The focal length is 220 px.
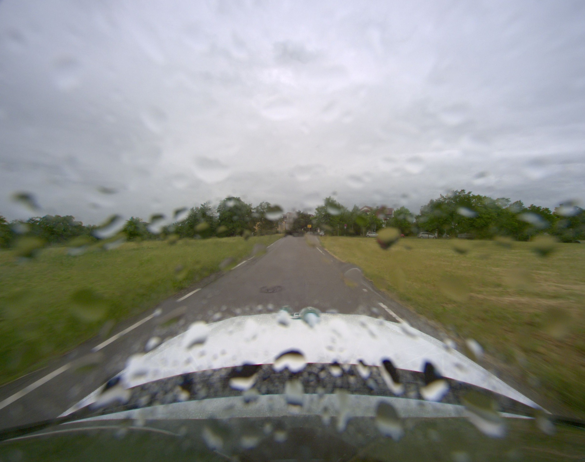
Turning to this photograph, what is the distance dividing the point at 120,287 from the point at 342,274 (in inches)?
244

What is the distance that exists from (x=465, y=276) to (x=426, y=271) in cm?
109

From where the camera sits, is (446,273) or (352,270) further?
(352,270)

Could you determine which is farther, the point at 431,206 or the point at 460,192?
the point at 431,206

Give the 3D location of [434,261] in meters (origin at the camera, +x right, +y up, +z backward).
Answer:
(6.02, -1.36, -9.57)

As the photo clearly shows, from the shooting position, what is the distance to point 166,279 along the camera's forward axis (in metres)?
6.16

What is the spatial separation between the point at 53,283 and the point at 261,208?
54.5 metres

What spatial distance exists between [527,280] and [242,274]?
856cm

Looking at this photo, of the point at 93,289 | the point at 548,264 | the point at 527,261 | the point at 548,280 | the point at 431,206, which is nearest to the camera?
the point at 93,289

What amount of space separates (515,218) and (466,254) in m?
45.5

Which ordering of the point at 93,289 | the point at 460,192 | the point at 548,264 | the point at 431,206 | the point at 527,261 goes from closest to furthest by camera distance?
1. the point at 93,289
2. the point at 548,264
3. the point at 527,261
4. the point at 460,192
5. the point at 431,206

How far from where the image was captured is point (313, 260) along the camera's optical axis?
36.8ft

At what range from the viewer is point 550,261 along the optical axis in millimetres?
10238

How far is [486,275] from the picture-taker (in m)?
6.42

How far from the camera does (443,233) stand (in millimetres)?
61304

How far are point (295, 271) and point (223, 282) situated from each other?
2796 mm

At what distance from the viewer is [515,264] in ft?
29.9

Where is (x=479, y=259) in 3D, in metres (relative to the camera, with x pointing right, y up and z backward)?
(8.85, -1.44, -10.59)

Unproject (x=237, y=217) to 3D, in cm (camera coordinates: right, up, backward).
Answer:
(-1490, 294, -5470)

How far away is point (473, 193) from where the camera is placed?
151ft

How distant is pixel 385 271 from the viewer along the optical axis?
769 centimetres

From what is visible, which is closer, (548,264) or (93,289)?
(93,289)

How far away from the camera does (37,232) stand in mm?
44436
